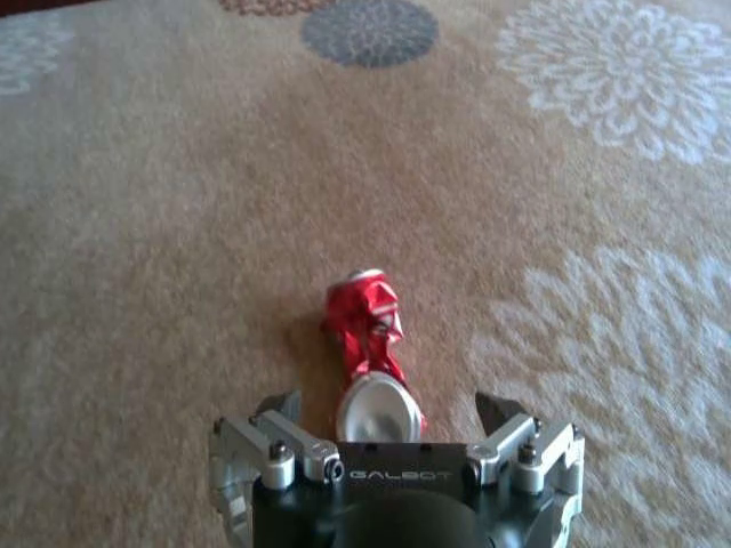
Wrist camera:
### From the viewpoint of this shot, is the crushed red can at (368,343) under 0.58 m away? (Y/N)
Y

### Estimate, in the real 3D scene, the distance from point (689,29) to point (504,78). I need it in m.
0.399

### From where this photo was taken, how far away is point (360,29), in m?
0.657

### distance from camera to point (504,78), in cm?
56.1

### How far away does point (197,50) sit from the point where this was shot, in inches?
23.8

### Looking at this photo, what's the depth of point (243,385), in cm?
28.8

